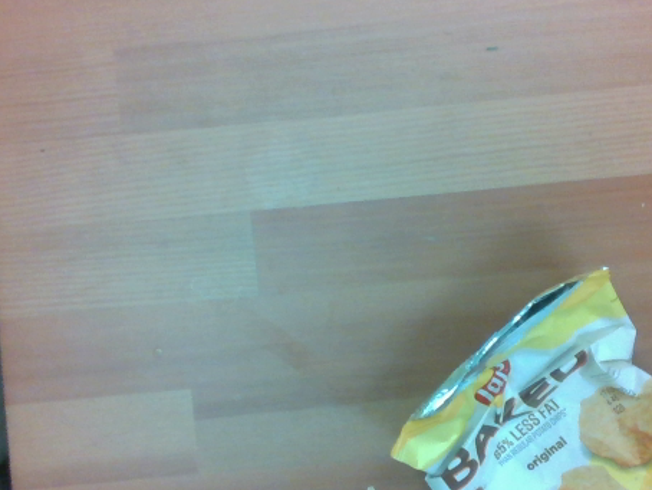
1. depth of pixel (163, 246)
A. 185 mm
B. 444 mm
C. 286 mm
B.
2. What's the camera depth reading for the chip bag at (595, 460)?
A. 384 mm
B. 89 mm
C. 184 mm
A.
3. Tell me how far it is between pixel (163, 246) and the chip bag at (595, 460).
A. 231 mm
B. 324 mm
A.
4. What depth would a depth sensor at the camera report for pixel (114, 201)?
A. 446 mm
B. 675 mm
A.
